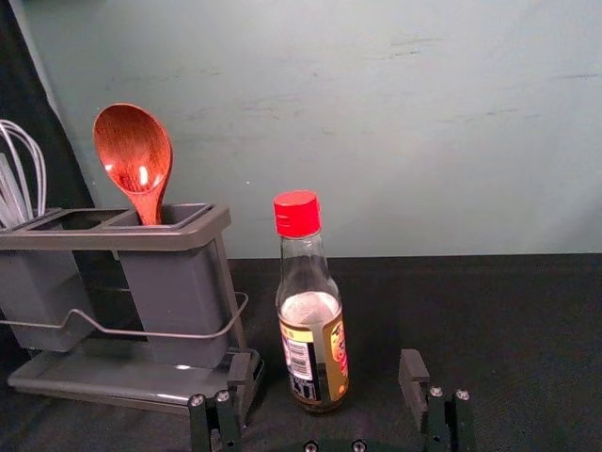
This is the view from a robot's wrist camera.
Which is nearest the camera out of the point at (241, 253) and the point at (137, 366)?
the point at (137, 366)
what is distance of the point at (165, 270) to the camera
Report lengths in mm.
255 mm
So how far away from us is the point at (378, 219) in this picture? Report lengths in mm.
817 mm
